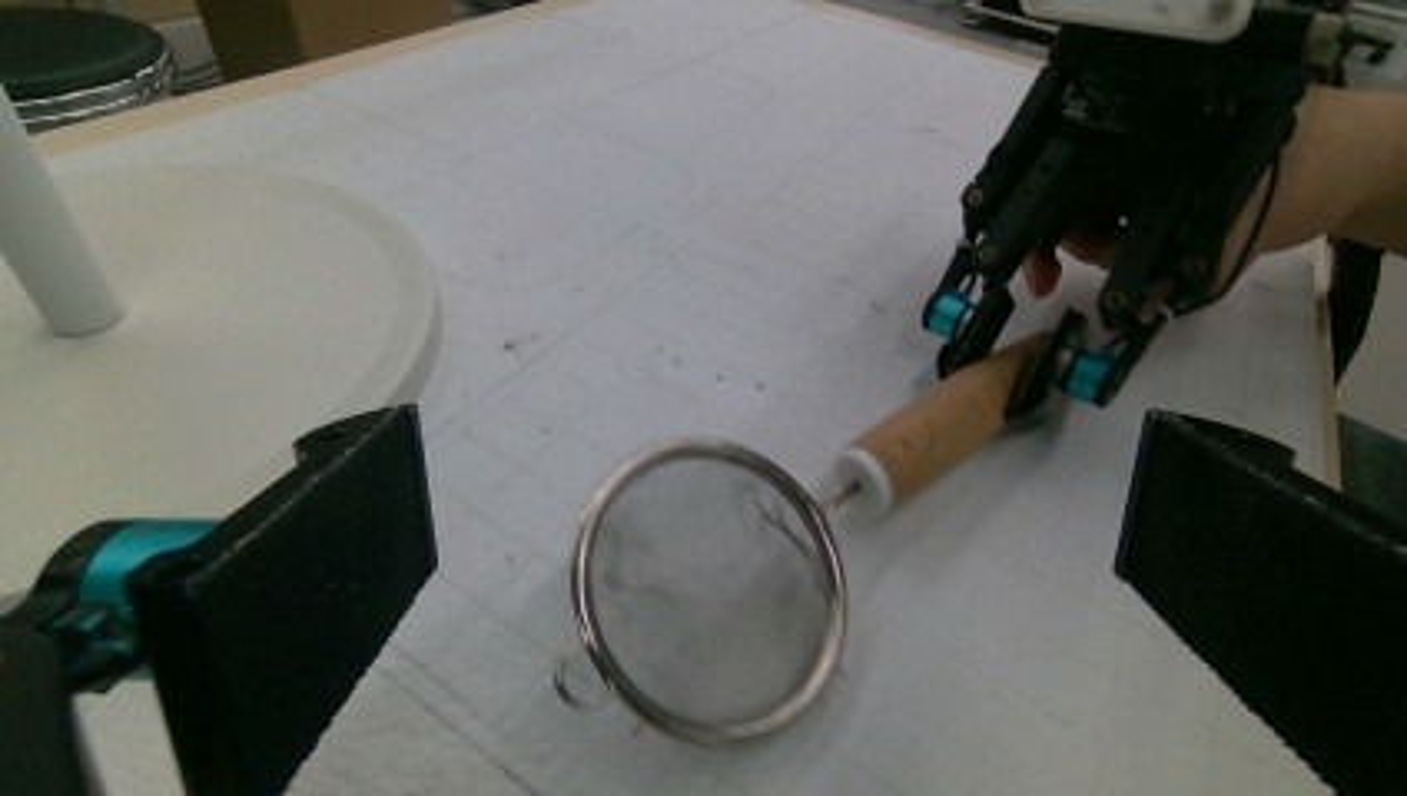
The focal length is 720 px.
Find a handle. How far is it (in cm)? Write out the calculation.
Position in the image: (924, 439)
Edge pixels: (929, 389), (970, 449)
Apparent size = sqrt((970 - 929)**2 + (449 - 389)**2) = 73 px
Physical size ~ 2.3 cm
Depth = focal length * physical size / apparent size = 720 * 2.3 / 73 = 22.7 cm
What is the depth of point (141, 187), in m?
0.283
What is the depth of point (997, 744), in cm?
17.0
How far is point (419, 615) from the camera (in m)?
0.177
